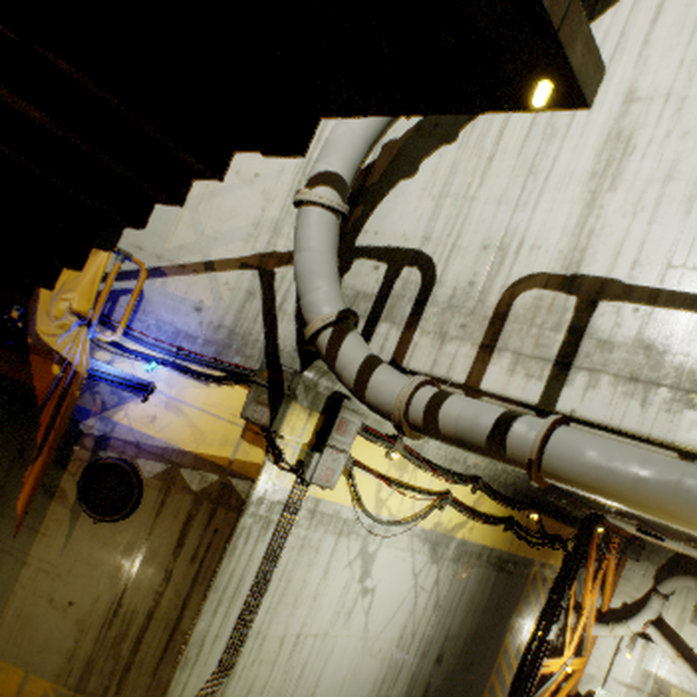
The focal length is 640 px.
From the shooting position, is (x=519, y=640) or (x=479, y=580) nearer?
(x=479, y=580)

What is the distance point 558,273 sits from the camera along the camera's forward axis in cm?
640

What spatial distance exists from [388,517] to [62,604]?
489 cm

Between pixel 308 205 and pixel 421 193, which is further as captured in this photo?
pixel 421 193

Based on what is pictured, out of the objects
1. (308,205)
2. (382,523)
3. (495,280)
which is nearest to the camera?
(495,280)

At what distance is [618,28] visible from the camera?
23.3 feet

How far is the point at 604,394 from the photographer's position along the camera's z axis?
565 centimetres

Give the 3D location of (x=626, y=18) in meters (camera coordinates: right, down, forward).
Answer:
(2.97, -3.46, 7.08)

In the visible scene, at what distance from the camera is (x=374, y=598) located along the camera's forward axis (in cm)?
1040

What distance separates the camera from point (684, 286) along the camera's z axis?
560 centimetres

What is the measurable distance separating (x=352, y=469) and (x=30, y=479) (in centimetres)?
411

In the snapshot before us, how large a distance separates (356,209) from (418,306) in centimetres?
192

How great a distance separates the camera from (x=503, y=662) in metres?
15.1

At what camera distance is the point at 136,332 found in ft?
27.8

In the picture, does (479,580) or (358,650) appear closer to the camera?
(358,650)

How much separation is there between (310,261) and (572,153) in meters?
2.99

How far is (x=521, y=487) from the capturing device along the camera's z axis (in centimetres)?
1358

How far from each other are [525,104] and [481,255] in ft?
12.2

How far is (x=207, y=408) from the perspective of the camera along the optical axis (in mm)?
8212

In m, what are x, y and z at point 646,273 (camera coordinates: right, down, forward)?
(2.75, -0.67, 5.85)

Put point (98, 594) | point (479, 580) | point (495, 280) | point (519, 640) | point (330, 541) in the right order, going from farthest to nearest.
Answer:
point (519, 640)
point (479, 580)
point (330, 541)
point (98, 594)
point (495, 280)

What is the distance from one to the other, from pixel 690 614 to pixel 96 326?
20.1 meters

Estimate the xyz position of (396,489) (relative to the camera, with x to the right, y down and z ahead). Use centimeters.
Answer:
(77, 229, 994)
